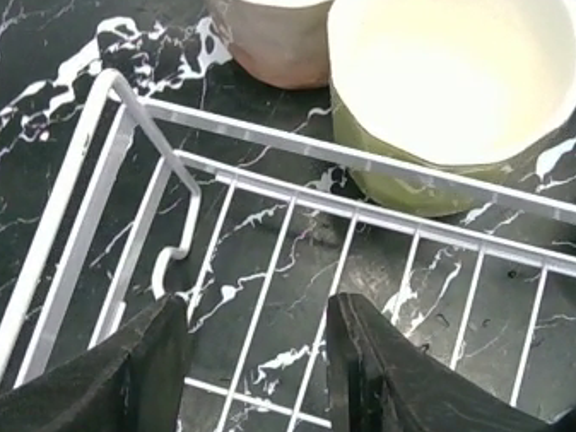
The range from the camera to the spot at x=193, y=161 is 27 centimetres.
Of the spot at x=441, y=204 and the yellow-green mug near x=455, y=62, the one in front from the camera's view is the yellow-green mug near x=455, y=62.
From where the picture was taken, the spot at x=175, y=222 is about 32 centimetres away.
Seen from the camera, the spot at x=407, y=239 lies further off than the spot at x=465, y=163 by about 11 centimetres.
From the lens, the spot at x=69, y=226 is about 32 centimetres away.
The spot at x=450, y=154 appears at a camera distance of 20 centimetres.
